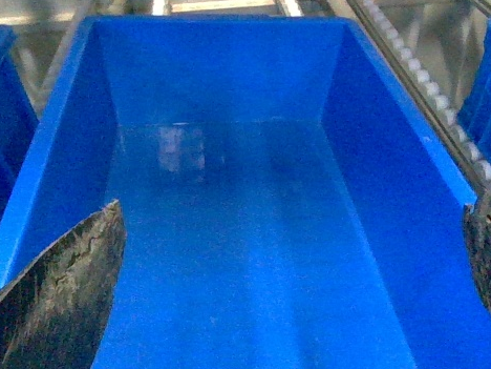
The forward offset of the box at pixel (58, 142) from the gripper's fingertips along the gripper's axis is 24.4 cm.
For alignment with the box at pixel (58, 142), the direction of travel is left.
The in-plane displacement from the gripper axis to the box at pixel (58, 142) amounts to 18.9 cm to the left and 13.3 cm down.
